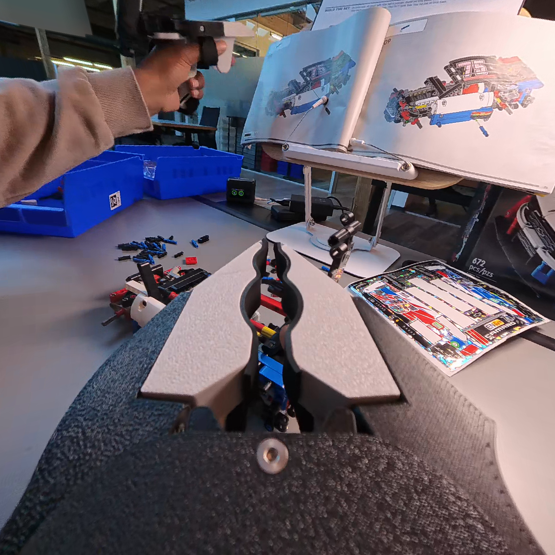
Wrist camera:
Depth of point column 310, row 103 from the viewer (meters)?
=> 0.428m
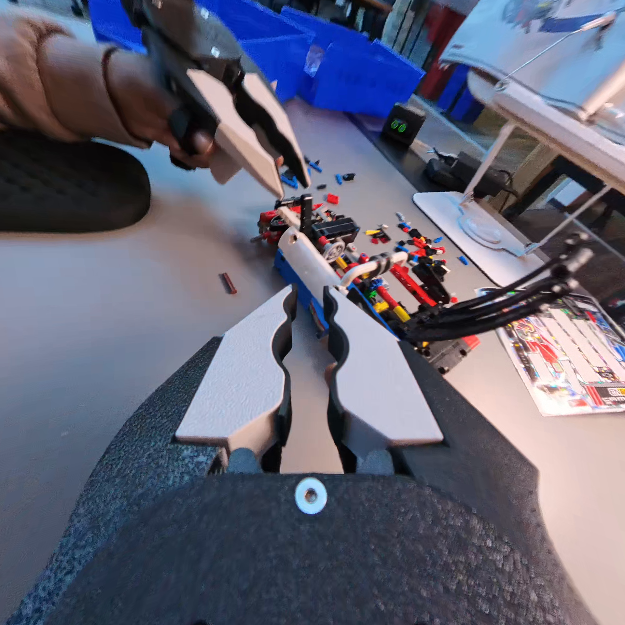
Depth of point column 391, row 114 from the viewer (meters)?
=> 0.567m
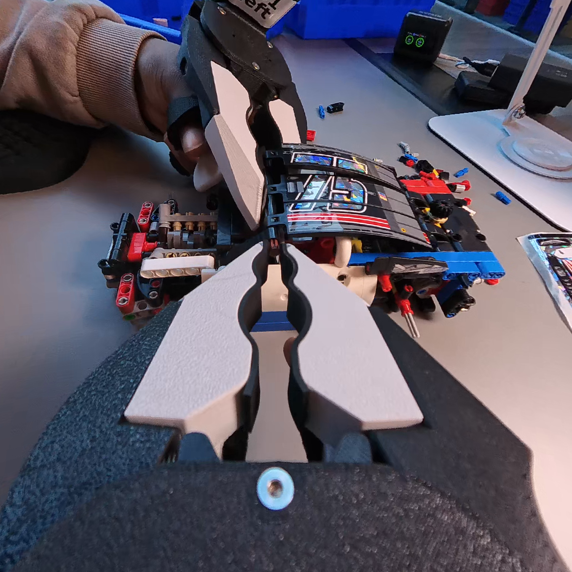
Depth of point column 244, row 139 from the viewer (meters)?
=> 0.167m
